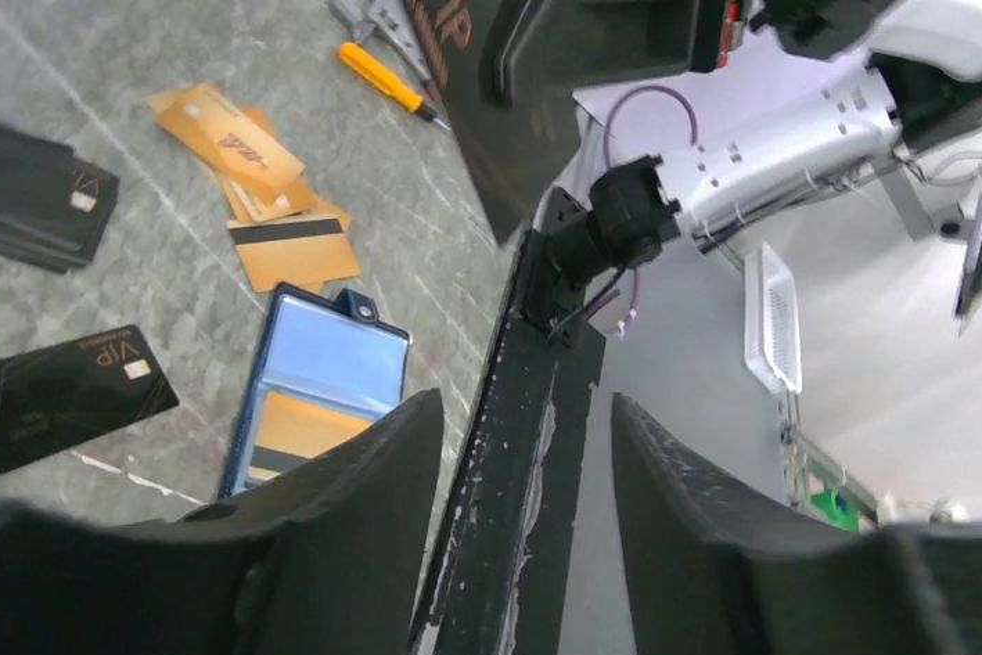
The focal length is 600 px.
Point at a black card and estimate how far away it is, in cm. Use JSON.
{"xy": [64, 393], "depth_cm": 30.4}
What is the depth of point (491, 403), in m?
0.505
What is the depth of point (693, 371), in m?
0.766
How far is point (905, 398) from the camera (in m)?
1.492
